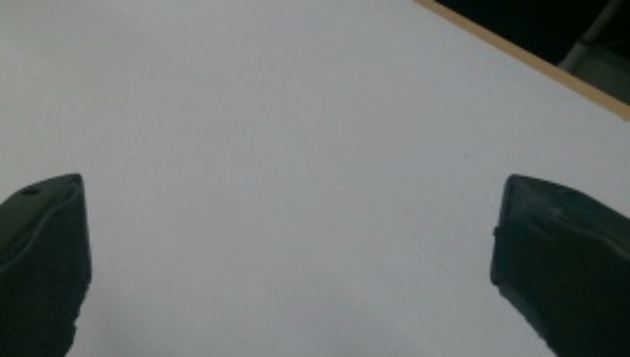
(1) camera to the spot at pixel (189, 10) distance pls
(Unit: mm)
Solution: Approximately 304 mm
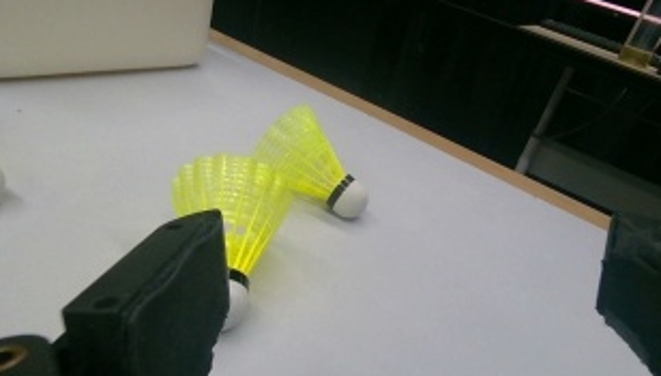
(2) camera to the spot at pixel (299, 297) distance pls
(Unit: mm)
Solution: Approximately 251 mm
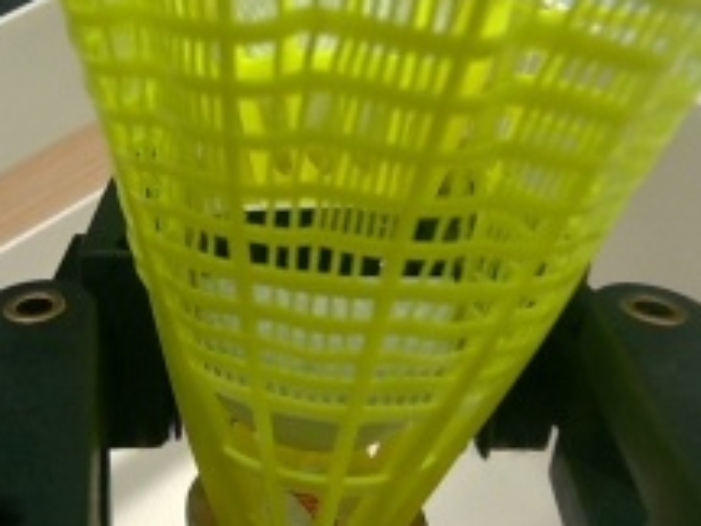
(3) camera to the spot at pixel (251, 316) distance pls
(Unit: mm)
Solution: Approximately 66 mm
